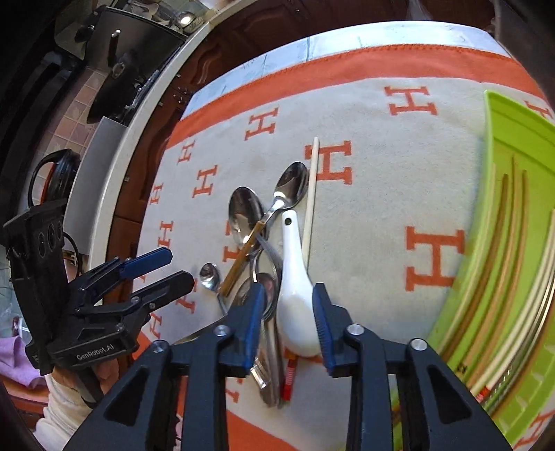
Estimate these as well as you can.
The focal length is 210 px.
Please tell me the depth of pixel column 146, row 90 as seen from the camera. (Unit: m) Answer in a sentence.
Seen from the camera, pixel column 146, row 90 lies at a depth of 0.466 m.
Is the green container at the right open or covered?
The green container is open.
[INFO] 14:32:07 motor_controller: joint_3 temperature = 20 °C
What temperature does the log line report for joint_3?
The log line reports a temperature of 20 °C for joint_3.
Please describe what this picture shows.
A black robotic gripper is positioned above a table bearing a patterned cloth, a pile of spoons and chopsticks, and a green container, with a kitchen counter in the background.
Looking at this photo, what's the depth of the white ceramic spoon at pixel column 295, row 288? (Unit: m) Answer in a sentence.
In camera coordinates, the white ceramic spoon at pixel column 295, row 288 has a depth of 0.146 m.
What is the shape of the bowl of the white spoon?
An elongated oval
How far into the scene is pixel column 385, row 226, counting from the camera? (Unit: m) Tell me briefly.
The depth of pixel column 385, row 226 is 0.141 m.
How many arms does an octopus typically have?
An octopus typically has eight arms.
